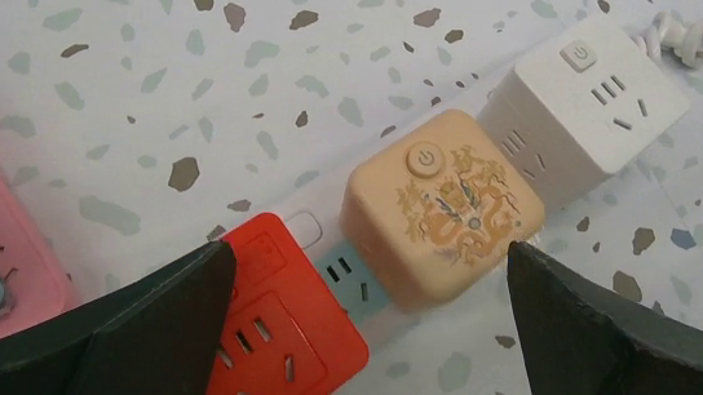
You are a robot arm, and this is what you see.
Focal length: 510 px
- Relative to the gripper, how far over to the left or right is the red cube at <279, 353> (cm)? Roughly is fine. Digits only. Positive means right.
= -3
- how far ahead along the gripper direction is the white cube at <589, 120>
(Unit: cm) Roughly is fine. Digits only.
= 7
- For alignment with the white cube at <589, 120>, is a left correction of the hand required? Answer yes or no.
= No.
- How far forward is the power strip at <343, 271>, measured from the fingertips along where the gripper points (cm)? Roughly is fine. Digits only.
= 3
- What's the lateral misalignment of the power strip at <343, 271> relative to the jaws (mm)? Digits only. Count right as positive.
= -15
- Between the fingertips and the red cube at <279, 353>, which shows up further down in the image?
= The red cube at <279, 353>.
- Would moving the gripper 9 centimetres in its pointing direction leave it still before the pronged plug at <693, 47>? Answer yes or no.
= Yes.
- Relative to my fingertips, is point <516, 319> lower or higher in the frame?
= Lower.
